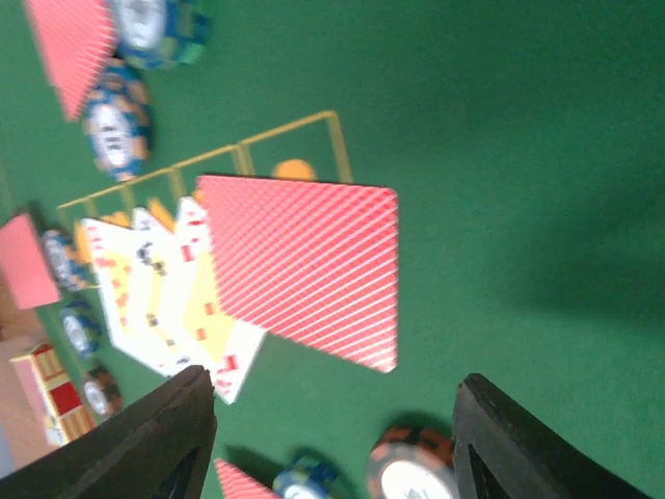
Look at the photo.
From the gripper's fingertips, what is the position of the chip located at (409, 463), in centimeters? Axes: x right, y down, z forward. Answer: 2.4, 3.6, 3.7
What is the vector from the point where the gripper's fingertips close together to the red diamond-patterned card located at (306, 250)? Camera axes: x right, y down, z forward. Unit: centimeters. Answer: -1.1, -3.3, 4.8
